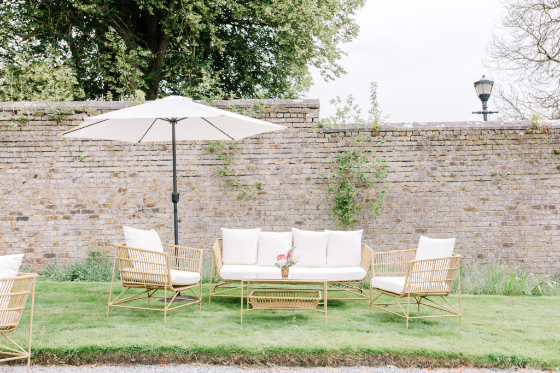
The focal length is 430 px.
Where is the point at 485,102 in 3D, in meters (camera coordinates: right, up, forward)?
(3.94, 1.61, 8.28)

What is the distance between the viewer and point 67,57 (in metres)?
11.0

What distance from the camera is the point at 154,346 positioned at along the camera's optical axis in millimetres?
3467

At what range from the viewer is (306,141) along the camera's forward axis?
23.1 ft

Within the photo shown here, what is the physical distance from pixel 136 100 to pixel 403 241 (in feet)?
16.2

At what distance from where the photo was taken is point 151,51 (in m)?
11.0

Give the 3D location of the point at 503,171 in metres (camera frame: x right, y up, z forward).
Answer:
(3.66, 0.25, 7.06)

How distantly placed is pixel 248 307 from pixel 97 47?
332 inches

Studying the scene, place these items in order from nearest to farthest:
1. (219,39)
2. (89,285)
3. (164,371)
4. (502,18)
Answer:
(164,371) → (89,285) → (219,39) → (502,18)

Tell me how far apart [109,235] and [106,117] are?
301 cm

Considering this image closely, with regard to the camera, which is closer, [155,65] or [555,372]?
[555,372]

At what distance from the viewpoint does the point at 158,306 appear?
4.96 meters

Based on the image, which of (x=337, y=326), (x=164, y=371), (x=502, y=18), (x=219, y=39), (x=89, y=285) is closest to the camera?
(x=164, y=371)

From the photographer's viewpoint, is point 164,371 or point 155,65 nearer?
point 164,371

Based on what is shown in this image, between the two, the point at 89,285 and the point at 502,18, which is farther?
the point at 502,18

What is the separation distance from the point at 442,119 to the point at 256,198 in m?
3.34

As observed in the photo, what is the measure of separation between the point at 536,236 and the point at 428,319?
3628 mm

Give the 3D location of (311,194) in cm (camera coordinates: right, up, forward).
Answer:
(52, -13, 698)

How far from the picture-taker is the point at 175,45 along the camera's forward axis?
10.2 m

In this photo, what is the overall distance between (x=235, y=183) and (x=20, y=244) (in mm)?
3556

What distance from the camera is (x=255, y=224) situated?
274 inches

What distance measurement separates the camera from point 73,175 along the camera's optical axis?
693 cm

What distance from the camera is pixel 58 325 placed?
4.09 m
